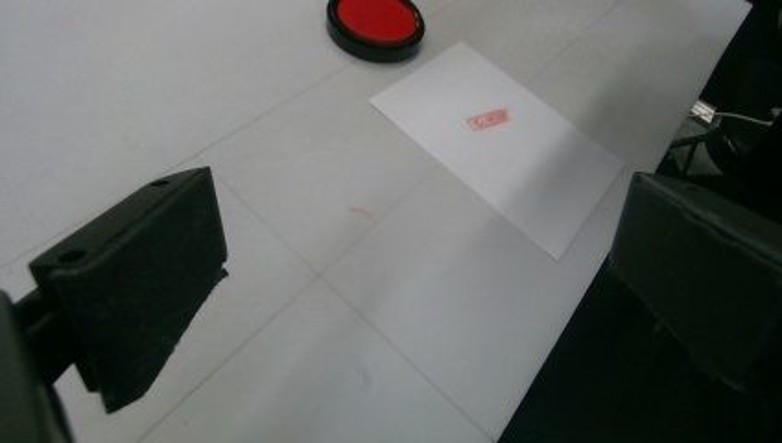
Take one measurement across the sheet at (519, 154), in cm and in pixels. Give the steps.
Physical span: about 14.7 cm
Endpoints: (415, 72), (590, 211)
Apparent span = sqrt((590 - 415)^2 + (211 - 72)^2) = 223 px
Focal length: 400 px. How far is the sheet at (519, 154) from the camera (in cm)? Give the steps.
Distance = focal length * physical span / apparent span = 400 * 14.7 / 223 = 26.4 cm
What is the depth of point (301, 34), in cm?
27.0
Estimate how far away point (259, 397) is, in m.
0.162
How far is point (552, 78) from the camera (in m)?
0.305
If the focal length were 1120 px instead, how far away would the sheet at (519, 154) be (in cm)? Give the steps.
Distance = focal length * physical span / apparent span = 1120 * 14.7 / 223 = 73.8 cm
